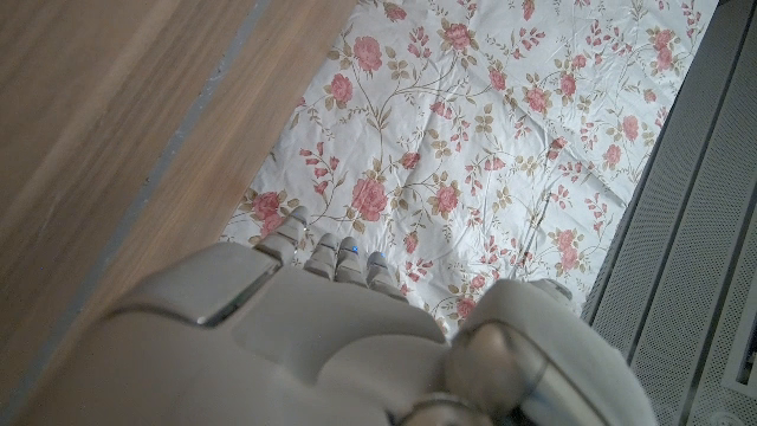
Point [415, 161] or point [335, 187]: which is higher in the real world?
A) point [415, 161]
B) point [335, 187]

A

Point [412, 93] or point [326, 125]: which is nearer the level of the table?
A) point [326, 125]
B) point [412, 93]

A

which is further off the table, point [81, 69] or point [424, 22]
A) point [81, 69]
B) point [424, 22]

B

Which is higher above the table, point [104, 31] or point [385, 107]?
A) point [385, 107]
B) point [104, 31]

A

